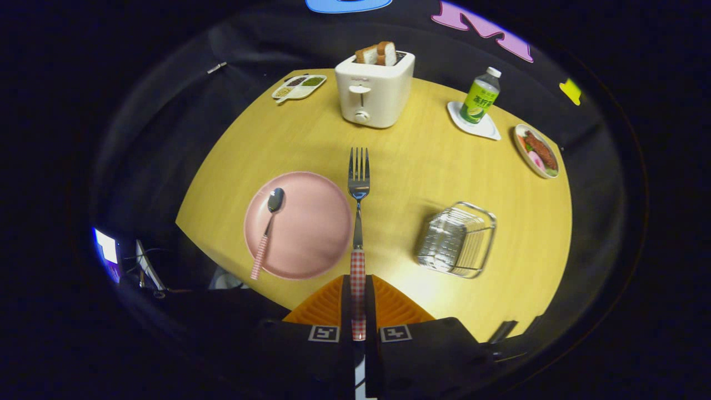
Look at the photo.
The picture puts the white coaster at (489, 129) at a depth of 34.5 cm.
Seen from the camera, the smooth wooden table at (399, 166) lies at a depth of 33.8 cm.
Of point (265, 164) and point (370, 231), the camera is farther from point (265, 164).
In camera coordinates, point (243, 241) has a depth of 31.4 cm.
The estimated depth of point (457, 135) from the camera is 35.6 cm.
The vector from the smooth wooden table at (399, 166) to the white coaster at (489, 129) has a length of 29.9 cm.
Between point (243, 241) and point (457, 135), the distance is 54.9 cm.
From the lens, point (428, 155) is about 34.3 cm away.
